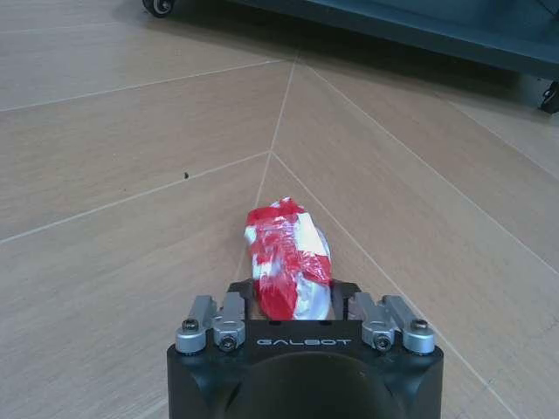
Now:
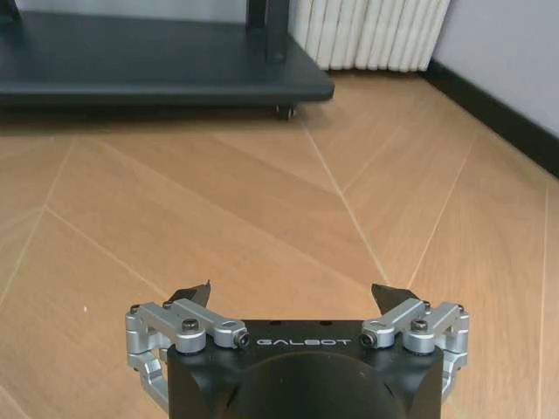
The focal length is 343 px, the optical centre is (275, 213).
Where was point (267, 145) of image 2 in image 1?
[531, 140]
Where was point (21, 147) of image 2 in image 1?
[235, 62]
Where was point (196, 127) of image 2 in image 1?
[435, 91]
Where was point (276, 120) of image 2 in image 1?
[533, 107]
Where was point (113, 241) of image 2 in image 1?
[365, 228]
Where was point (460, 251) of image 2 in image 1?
out of view
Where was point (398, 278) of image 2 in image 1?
out of view
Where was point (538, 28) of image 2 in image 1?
out of view
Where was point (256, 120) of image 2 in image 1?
[506, 100]
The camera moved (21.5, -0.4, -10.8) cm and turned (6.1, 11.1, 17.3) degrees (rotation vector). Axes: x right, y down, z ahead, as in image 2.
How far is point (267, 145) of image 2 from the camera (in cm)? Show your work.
Same point in image 1: (531, 140)
Lens distortion: small
With the camera's turn undone = (531, 140) rotated by (-6.1, -11.1, -17.3) degrees = (413, 129)
Shift in x = 413 - 267 = 146 px
Pixels from centre = 413 - 275 = 138 px
Depth = (focal length * move right - pixels from centre * move ahead) / shift = (343 * 21.5 - 138 * (-10.8)) / 146 = (7374.5 - (-1490.4)) / 146 = 8864.9 / 146 = 60.7 cm
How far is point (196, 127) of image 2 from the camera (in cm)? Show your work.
Same point in image 1: (435, 91)
Lens distortion: small
With the camera's turn undone = (435, 91) rotated by (-6.1, -11.1, -17.3) degrees = (323, 108)
Shift in x = 323 - 196 = 127 px
Pixels from centre = 323 - 275 = 48 px
Depth = (focal length * move right - pixels from centre * move ahead) / shift = (343 * 21.5 - 48 * (-10.8)) / 127 = (7374.5 - (-518.4)) / 127 = 7892.9 / 127 = 62.1 cm
